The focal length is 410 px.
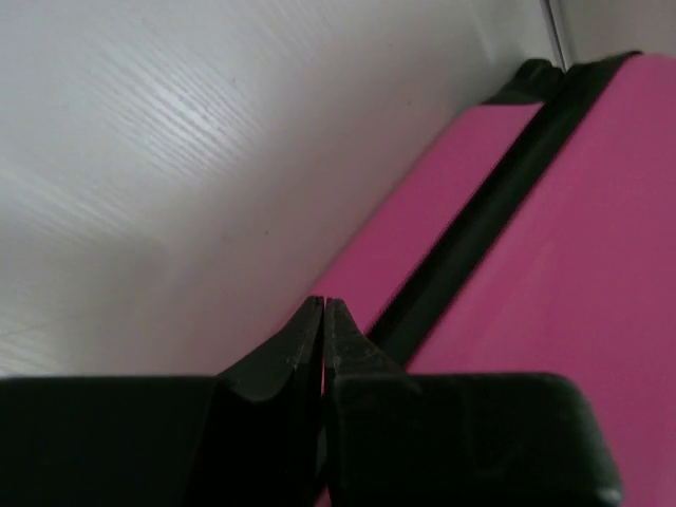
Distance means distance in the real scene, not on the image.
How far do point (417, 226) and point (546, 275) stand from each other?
7.7 centimetres

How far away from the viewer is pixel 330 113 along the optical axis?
23.4 centimetres

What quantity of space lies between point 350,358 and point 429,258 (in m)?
0.143

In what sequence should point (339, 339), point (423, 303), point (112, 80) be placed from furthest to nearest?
point (423, 303) > point (112, 80) > point (339, 339)

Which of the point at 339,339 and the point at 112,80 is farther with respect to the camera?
the point at 112,80

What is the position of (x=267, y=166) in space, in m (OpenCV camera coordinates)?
(-0.039, -0.049, 0.218)

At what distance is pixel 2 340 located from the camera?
165 millimetres

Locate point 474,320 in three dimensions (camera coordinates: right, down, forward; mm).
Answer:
(63, 29, 196)

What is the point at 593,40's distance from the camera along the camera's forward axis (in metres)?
0.391

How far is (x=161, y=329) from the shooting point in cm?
20.7

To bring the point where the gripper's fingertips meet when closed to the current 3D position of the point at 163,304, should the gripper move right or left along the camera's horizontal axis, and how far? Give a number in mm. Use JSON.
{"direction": "left", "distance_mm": 82}

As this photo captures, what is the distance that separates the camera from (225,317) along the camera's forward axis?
0.754ft

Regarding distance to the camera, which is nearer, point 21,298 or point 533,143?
point 21,298

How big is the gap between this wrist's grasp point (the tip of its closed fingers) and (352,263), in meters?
0.111

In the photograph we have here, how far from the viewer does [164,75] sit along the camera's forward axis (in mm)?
174

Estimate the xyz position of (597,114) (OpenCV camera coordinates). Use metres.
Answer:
(0.143, -0.081, 0.229)

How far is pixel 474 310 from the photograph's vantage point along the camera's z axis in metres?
0.197

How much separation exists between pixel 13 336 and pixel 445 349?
18.4 cm

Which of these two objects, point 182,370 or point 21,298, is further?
point 182,370

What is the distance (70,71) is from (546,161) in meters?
0.225

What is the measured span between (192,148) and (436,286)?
0.439 feet

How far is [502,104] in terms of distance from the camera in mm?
294

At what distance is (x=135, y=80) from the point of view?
0.550ft

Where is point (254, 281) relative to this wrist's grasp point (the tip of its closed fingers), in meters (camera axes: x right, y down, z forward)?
(-0.043, -0.004, 0.085)

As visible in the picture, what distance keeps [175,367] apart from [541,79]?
0.314 metres

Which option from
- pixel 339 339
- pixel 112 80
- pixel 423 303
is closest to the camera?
pixel 339 339

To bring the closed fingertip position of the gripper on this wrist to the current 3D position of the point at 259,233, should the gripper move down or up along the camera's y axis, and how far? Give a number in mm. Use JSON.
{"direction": "up", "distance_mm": 30}
